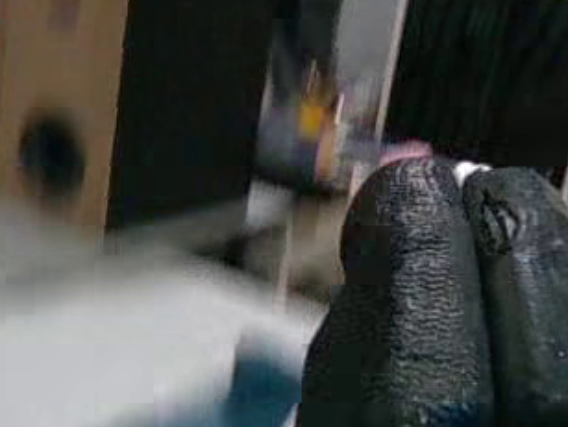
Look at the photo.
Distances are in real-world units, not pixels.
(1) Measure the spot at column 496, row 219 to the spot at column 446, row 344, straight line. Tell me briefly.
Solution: Roughly 18 millimetres.
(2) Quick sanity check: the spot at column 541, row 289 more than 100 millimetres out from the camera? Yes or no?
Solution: no
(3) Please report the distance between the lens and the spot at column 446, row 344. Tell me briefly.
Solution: Somewhere near 61 millimetres.
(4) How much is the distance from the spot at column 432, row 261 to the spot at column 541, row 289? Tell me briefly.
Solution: Somewhere around 10 millimetres.
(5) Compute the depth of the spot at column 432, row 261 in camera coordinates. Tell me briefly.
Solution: Roughly 68 millimetres.
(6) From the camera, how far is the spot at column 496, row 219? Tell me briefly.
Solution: I'd estimate 74 millimetres.
